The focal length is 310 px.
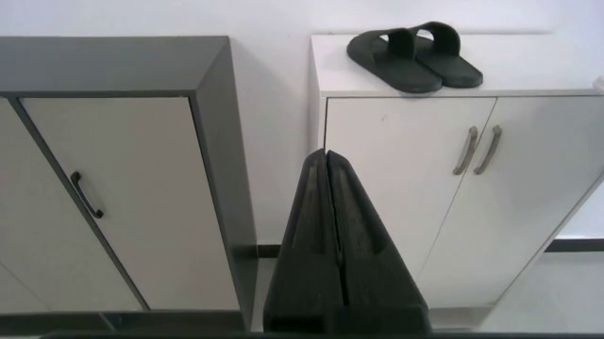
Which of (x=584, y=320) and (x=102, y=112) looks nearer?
(x=102, y=112)

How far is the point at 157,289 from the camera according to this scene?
2.253 ft

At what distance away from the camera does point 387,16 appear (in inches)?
23.10

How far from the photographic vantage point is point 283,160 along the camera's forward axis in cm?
79.1

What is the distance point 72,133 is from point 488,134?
1.940 feet

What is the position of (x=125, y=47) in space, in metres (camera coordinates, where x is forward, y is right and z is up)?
(0.520, -0.298, 0.219)

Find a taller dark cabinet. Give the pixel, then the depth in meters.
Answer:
[113, 66], 0.445 meters

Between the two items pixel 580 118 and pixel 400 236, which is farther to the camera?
pixel 400 236

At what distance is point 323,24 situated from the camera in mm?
588

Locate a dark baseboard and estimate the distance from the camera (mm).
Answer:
[576,244], 1065 mm

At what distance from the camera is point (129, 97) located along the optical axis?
387mm

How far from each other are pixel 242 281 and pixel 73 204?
376 mm

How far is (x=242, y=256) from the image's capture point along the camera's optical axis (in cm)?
71.9

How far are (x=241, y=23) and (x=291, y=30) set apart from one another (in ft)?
0.313

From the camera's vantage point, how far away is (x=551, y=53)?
0.519 m

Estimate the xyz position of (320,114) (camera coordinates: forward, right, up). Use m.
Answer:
(0.411, 0.027, 0.081)

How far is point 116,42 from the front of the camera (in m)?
0.539

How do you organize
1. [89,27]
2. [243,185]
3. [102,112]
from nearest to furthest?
[102,112] → [89,27] → [243,185]

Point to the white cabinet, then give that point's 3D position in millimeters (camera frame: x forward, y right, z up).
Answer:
[396, 198], at (524, 165, -39)

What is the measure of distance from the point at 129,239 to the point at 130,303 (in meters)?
0.259
